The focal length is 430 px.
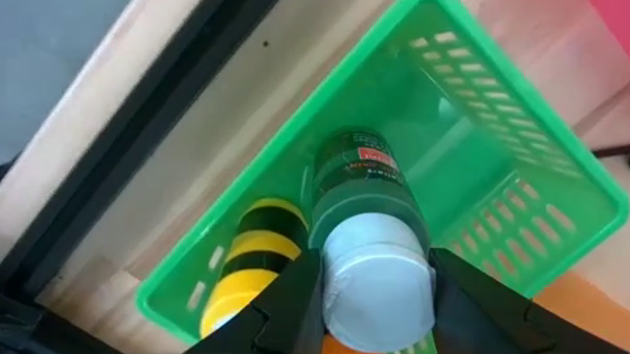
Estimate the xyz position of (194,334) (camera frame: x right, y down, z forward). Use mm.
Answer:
(-46, 61, 164)

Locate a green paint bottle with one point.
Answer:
(361, 185)

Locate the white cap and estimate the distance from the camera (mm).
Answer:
(373, 281), 90 mm

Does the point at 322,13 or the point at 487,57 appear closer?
the point at 487,57

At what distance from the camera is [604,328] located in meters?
0.169

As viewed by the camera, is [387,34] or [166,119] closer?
[387,34]

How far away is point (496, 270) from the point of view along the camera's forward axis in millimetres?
170

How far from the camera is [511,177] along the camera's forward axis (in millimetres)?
194

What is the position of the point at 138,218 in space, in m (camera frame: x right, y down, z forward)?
(-0.085, 0.020, 0.209)

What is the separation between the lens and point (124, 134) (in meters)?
0.177

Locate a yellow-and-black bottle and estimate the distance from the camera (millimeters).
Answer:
(259, 247), 157 millimeters

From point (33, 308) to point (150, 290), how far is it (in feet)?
0.278

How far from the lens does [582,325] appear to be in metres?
0.177

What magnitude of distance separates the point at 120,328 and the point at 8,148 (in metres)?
1.073

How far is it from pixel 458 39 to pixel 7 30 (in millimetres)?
1155

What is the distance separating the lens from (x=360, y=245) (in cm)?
9.3

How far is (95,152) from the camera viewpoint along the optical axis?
177 mm

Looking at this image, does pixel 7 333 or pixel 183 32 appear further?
pixel 7 333

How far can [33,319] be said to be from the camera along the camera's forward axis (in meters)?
0.199

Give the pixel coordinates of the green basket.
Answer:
[512, 219]

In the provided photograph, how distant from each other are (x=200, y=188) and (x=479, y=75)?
5.18 inches
